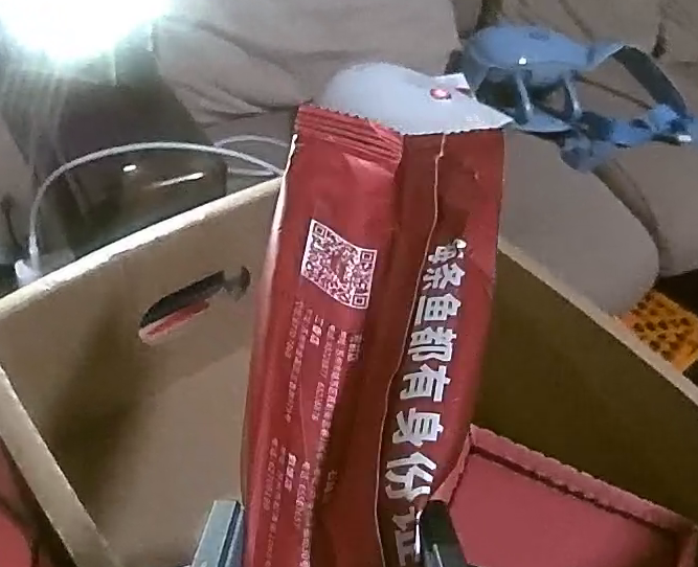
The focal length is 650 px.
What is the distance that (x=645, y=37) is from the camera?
4.026ft

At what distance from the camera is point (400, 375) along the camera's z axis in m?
0.12

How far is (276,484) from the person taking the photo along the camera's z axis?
11.1 centimetres

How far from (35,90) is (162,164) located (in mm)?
197

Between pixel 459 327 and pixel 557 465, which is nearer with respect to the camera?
pixel 459 327

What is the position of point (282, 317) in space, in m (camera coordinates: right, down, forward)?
(-0.013, 0.006, 0.120)

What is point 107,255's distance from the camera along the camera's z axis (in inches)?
10.78

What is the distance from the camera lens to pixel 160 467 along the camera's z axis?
31.6 cm

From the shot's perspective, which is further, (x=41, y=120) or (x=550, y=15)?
(x=550, y=15)

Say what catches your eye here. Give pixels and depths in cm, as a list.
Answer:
- open cardboard box (81, 375): 29.5 cm
- long dark red snack packet (374, 437): 11.5 cm

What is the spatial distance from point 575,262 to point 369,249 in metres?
0.63

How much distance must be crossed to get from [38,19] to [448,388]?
18.93 inches

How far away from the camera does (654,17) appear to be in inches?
48.13

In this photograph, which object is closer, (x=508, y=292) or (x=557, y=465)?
(x=557, y=465)

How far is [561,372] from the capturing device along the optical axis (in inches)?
11.96

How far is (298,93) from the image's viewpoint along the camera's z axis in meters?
0.78

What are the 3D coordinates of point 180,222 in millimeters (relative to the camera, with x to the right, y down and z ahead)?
(-79, -30, 297)

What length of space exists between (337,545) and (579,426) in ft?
0.76
